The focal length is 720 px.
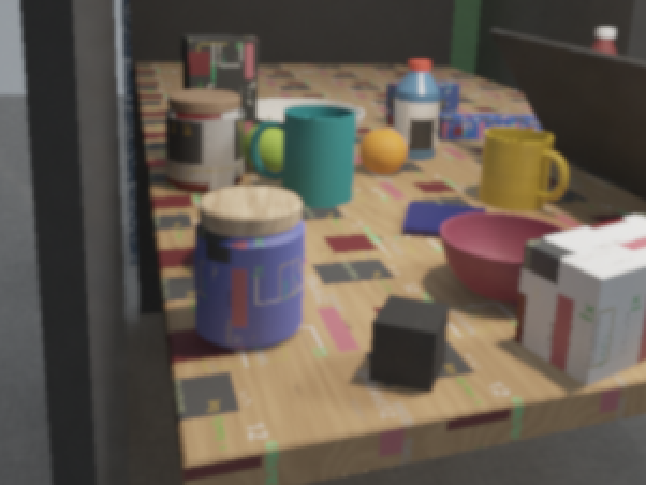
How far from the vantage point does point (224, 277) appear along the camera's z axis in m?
0.499

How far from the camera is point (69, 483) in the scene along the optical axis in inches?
15.32

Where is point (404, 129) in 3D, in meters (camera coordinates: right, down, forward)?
(0.116, -0.161, 0.999)

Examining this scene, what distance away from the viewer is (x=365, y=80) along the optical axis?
1681 millimetres

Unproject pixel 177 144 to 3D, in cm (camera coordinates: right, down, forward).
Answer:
(-16.3, -11.3, 82.5)

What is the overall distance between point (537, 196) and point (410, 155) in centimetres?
24.5

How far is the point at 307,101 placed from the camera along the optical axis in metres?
1.120

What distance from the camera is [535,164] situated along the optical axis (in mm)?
792

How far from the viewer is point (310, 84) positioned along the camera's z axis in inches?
62.53

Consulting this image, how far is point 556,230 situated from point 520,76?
41.7cm

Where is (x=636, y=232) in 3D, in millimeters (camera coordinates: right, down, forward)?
(240, -7, 528)

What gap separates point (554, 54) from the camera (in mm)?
818

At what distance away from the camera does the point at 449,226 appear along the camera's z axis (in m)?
0.631

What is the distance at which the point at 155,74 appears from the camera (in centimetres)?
163.7
